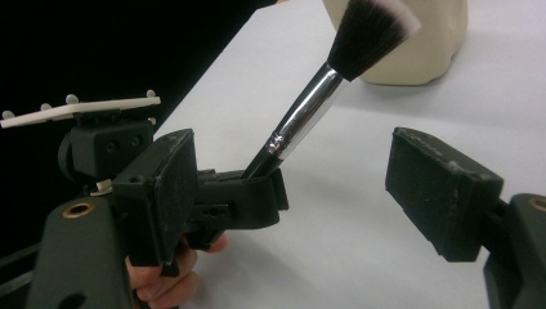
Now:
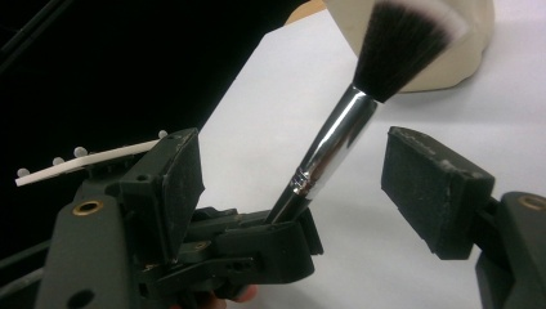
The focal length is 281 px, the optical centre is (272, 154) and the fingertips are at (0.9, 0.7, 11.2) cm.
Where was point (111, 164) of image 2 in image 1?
[99, 115]
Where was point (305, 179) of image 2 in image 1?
[279, 141]
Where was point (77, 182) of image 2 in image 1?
[65, 129]
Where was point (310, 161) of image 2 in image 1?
[285, 126]
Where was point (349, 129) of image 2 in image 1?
[321, 101]
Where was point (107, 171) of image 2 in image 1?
[95, 122]
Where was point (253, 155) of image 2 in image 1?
[234, 127]
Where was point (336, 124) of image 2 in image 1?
[310, 96]
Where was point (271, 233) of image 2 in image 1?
[245, 185]
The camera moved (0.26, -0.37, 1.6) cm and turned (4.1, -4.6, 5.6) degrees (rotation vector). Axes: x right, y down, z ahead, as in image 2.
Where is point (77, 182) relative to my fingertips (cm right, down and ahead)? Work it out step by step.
Same point in image 1: (65, 129)
Lens distortion: small
With the camera's turn undone = (65, 129) rotated by (-4.1, 4.6, -5.6) degrees = (98, 168)
Disparity in x = 98 - 77 = 21 px
Pixels from centre = 98 - 272 = -174 px
Depth = (focal length * move right - pixels from centre * move ahead) / disparity = (281 * 0.26 - (-174) * 1.6) / 21 = (73.06 - (-278.4)) / 21 = 351.46 / 21 = 16.7 cm
Right of the camera = (x - centre x) * depth / focal length = (77 - 272) * 16.7 / 281 = -11.6 cm
Down from the camera = (y - centre y) * depth / focal length = (182 - 154) * 16.7 / 281 = 1.7 cm
Offset = (right, down, depth) - fingertips = (-11.6, 1.7, 16.7) - (0.9, 0.7, 11.2) = (-12.5, 1.0, 5.5) cm
Between the fingers? no
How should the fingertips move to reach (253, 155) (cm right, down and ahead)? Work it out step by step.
Same point in image 1: (234, 127)
Lens distortion: small
With the camera's turn undone = (234, 127) rotated by (-4.1, 4.6, -5.6) degrees = (255, 150)
Disparity in y = 150 - 155 = -5 px, too small to triangulate
Estimated depth ~ 34.9 cm
Right of the camera = (x - centre x) * depth / focal length = (253 - 272) * 34.9 / 281 = -2.4 cm
Down from the camera = (y - centre y) * depth / focal length = (155 - 154) * 34.9 / 281 = 0.1 cm
Offset = (right, down, depth) - fingertips = (-2.4, 0.1, 34.9) - (0.9, 0.7, 11.2) = (-3.3, -0.6, 23.7) cm
Between the fingers? no
